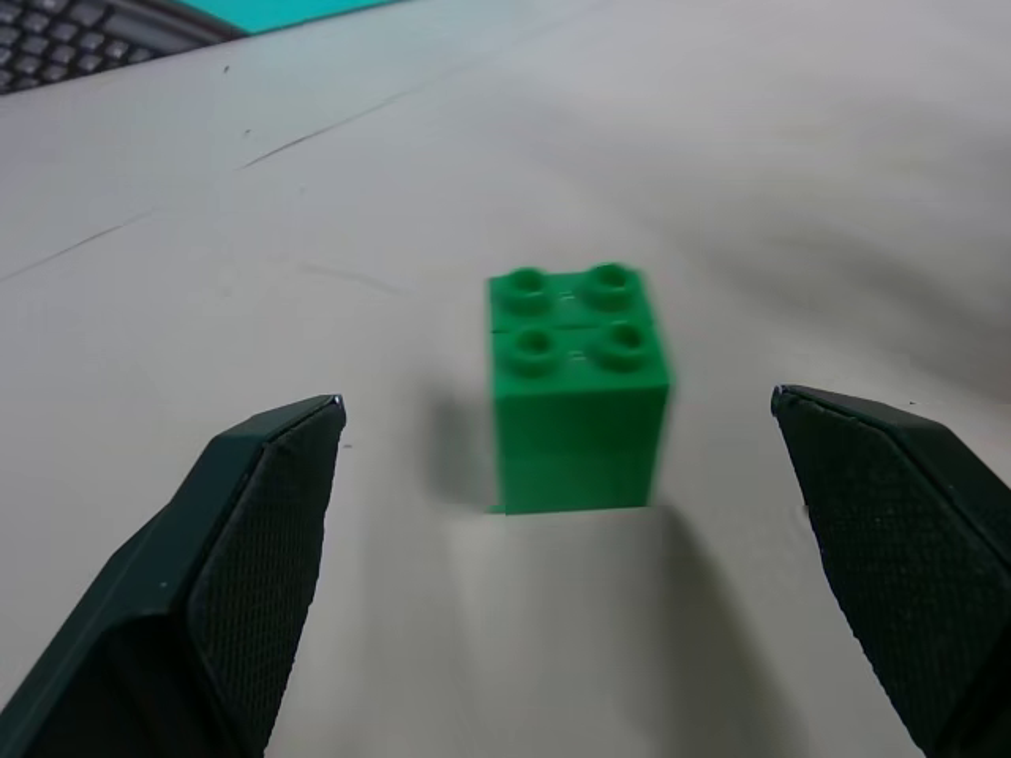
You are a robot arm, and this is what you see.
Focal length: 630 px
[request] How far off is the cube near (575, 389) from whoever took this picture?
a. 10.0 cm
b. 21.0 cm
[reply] a
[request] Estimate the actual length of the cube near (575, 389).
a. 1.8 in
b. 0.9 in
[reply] a
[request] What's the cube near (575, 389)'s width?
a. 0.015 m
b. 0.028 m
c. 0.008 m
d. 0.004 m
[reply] b
